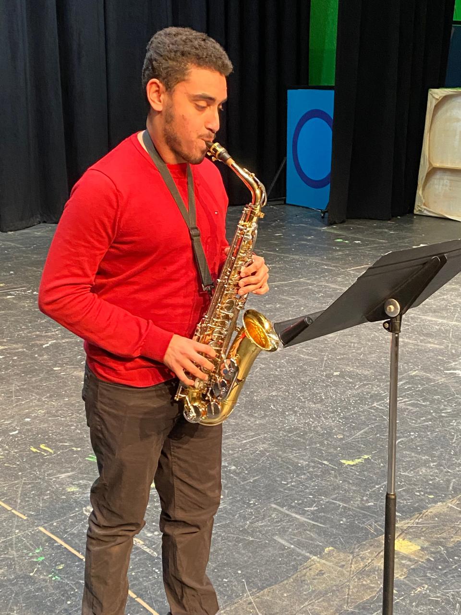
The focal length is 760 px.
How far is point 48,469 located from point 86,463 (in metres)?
0.15

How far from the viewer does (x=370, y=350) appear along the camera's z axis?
13.9 ft

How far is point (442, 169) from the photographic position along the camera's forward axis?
8.72 meters

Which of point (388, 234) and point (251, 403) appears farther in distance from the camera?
point (388, 234)

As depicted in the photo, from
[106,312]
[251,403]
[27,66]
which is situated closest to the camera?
[106,312]

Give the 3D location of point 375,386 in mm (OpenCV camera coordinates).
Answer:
(712, 386, 3744)

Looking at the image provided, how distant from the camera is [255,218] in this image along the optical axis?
6.69 ft

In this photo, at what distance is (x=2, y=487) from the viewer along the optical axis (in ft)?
9.16

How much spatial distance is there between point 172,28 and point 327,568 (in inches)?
63.9

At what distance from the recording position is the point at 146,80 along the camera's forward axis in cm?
172

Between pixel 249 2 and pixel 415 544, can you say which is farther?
pixel 249 2

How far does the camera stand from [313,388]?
12.2ft

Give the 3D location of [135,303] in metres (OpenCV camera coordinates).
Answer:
(-0.22, -0.01, 1.76)

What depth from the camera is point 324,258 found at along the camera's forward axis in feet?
21.5

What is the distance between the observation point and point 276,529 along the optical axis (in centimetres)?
255

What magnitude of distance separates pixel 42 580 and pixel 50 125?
6.22 meters

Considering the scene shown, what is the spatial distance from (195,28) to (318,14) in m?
2.02

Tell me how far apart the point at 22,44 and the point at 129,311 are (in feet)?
20.9

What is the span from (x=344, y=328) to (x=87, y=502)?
1.35 meters

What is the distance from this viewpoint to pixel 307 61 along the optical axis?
10000 millimetres

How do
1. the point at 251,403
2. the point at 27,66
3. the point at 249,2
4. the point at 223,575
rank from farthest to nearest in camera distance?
the point at 249,2, the point at 27,66, the point at 251,403, the point at 223,575

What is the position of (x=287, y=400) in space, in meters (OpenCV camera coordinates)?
(0.27, 0.44, 3.59)

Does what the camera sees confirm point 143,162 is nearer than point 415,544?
Yes
